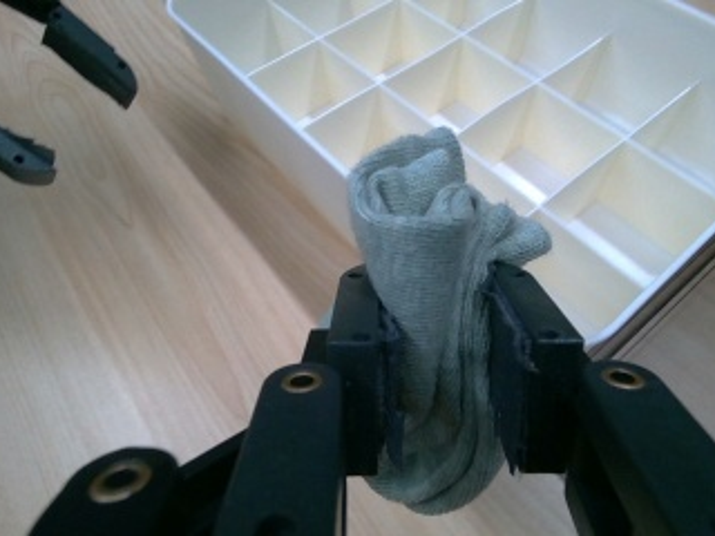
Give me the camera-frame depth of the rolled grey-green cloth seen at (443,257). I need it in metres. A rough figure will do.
0.08 metres.
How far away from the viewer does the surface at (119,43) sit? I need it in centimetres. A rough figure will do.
40 centimetres.
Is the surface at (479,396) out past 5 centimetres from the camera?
Yes.
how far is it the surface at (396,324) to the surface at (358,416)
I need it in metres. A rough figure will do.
0.02 metres.
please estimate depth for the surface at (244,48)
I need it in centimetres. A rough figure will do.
33 centimetres.
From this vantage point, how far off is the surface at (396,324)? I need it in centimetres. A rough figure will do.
9 centimetres.
